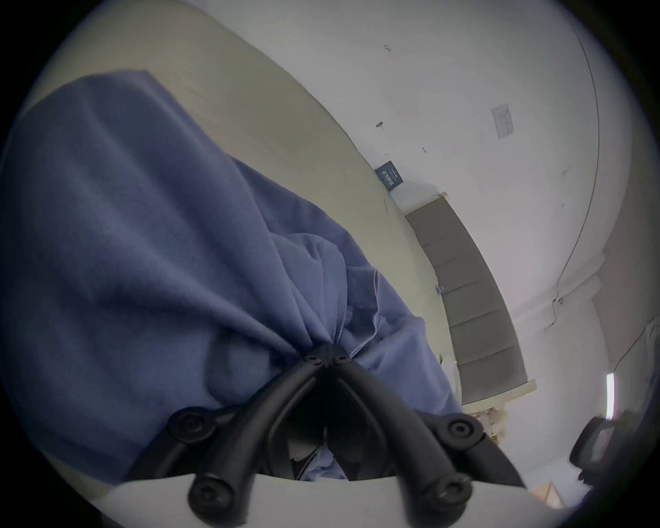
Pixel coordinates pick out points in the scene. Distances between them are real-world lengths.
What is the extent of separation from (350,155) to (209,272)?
2.042 feet

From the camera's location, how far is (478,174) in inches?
39.61

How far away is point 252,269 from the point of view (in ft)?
0.290

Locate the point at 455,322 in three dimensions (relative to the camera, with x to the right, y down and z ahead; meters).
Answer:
(0.517, 0.238, 0.677)

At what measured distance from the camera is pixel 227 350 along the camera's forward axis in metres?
0.077

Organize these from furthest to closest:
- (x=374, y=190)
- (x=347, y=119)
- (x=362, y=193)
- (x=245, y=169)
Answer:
(x=347, y=119) > (x=374, y=190) > (x=362, y=193) > (x=245, y=169)

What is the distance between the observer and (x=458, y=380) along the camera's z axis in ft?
1.740

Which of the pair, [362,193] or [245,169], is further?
[362,193]

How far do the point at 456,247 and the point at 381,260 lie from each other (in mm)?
761

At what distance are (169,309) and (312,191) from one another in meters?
0.197

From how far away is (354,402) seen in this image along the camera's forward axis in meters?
0.062

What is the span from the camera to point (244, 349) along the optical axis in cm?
8.3

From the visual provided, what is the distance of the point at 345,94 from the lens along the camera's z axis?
71.9cm

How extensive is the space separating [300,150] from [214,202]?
216mm

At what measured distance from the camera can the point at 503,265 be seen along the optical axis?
1.808 meters

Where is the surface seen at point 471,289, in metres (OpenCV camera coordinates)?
(0.614, 0.109, 0.702)

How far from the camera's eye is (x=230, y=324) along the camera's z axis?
7.8 centimetres

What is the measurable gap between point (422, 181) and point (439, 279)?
2.232 ft

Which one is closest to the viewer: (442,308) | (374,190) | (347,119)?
(374,190)

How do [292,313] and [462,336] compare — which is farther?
[462,336]

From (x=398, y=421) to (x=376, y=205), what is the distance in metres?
0.514

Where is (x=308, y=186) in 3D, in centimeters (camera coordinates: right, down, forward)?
(-2.6, -9.4, 22.0)

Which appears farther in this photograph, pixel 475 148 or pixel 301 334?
pixel 475 148
